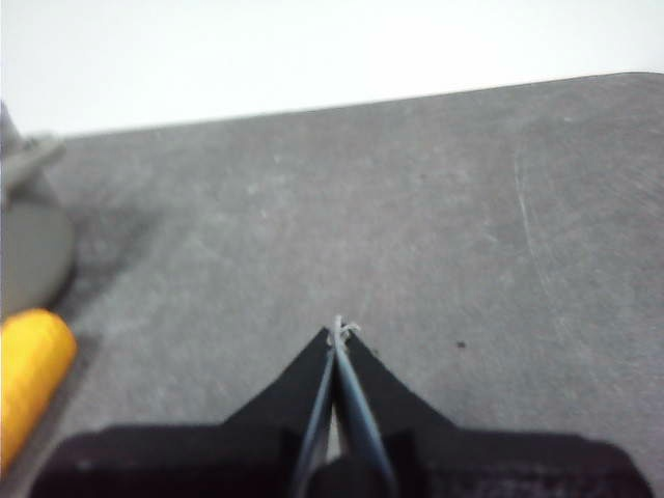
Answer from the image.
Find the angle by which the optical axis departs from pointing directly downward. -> 57 deg.
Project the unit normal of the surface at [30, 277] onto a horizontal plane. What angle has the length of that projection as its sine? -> 89 deg.
